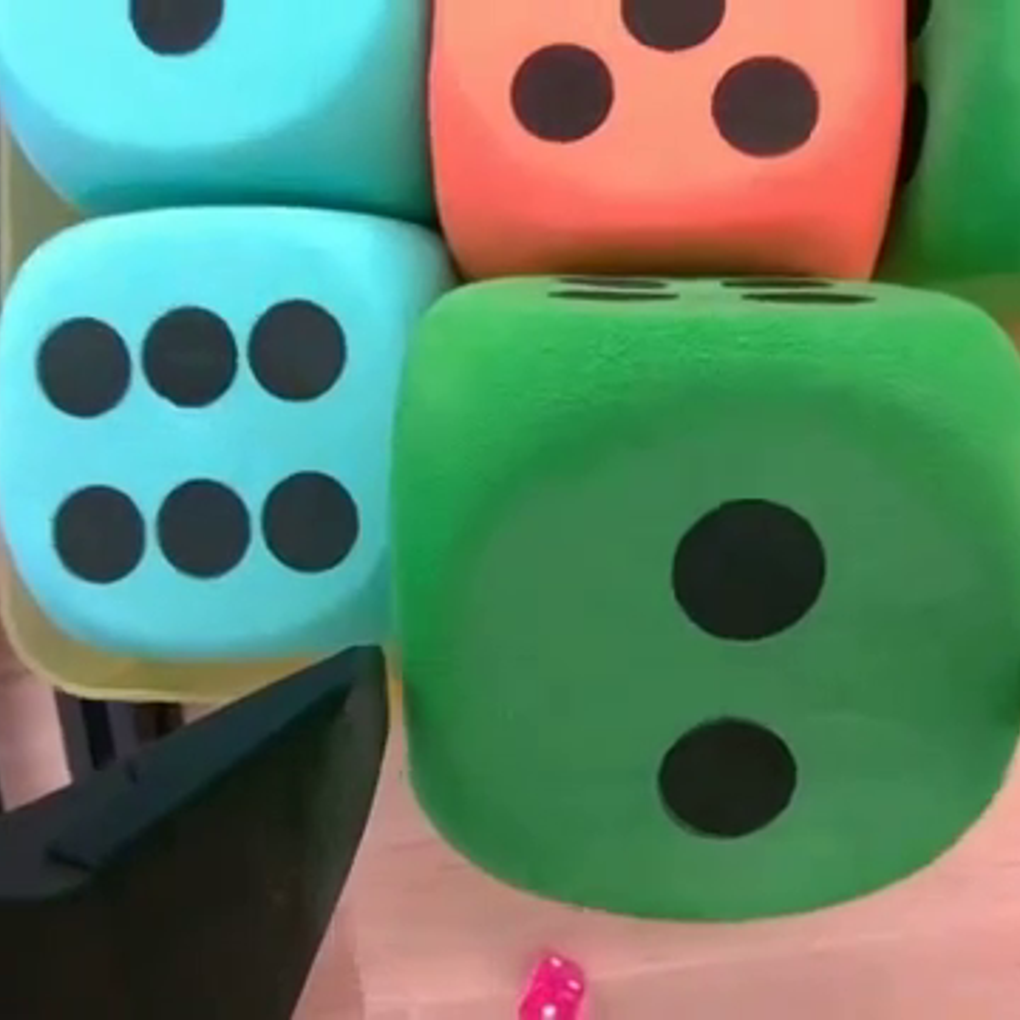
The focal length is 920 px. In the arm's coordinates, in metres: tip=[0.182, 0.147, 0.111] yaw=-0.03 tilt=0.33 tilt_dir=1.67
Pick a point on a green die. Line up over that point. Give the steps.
Green die: pixel (715, 579)
Where the gripper would land: (722, 677)
Error right in the picture ≈ -0.001 m
Error up in the picture ≈ 0.013 m
Picture right, in the arm's axes = (cos(yaw), sin(yaw)) = (cos(-0.03), sin(-0.03)) = (1.000, -0.030)
Picture up, in the arm's axes = (-sin(yaw), cos(yaw)) = (0.030, 1.000)
Move = error right × picture right + error up × picture up = -0.001 × (1.000, -0.030) + 0.013 × (0.030, 1.000) = (-0.001, 0.013) m
Goal = tip + move = (0.182, 0.147) + (-0.001, 0.013) = (0.181, 0.160) m
Length of the move = √((-0.001)² + 0.013²) = 0.013 m
Already lined up (within 0.02 m)? 0.013 < 0.02, so yes
